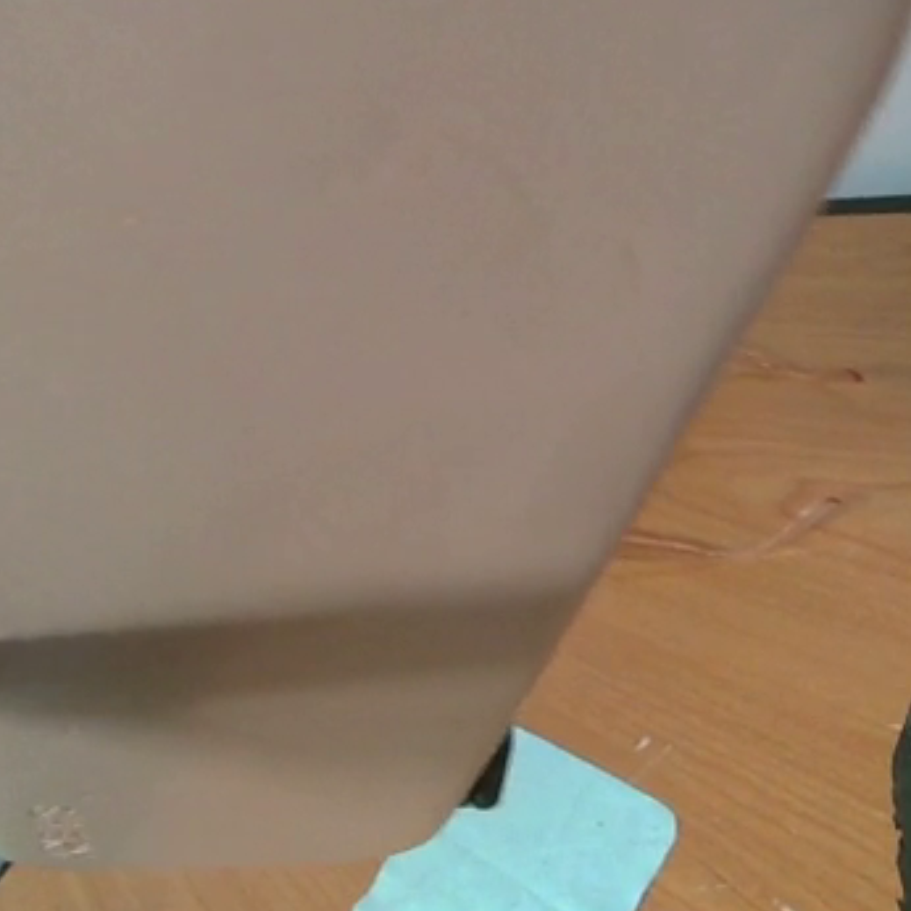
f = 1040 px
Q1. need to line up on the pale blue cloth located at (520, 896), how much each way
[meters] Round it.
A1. Right by 0.05 m; down by 0.35 m.

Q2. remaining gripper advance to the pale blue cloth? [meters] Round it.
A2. 0.22 m.

